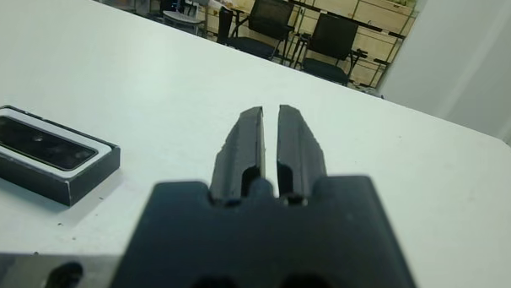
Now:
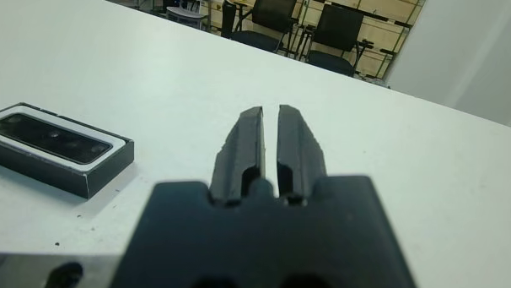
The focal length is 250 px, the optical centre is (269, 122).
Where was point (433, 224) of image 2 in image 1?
[422, 236]
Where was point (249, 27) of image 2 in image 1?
[245, 33]
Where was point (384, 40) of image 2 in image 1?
[378, 50]
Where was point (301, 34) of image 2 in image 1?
[297, 41]
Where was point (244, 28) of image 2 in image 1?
[240, 34]
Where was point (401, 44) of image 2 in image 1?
[395, 54]
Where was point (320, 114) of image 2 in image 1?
[312, 122]
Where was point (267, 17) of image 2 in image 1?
[264, 24]
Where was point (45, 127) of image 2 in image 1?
[30, 131]
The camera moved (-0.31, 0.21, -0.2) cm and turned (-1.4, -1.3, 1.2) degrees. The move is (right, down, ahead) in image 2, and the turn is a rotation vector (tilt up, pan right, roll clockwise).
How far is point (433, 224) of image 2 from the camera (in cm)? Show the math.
Match in image 1: (422, 236)
Lens distortion: small
Without the rotation = (422, 236) rotated by (1.4, 1.3, -1.2) degrees = (431, 227)
Parallax in y = 227 - 224 = 3 px, too small to triangulate
Estimated depth ≈ 23.8 cm
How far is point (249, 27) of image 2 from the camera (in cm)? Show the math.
Match in image 1: (245, 33)
Lens distortion: small
Without the rotation = (245, 33) rotated by (1.4, 1.3, -1.2) degrees = (249, 27)
Parallax in x = 249 - 249 = 0 px, too small to triangulate
Estimated depth ≈ 266.6 cm
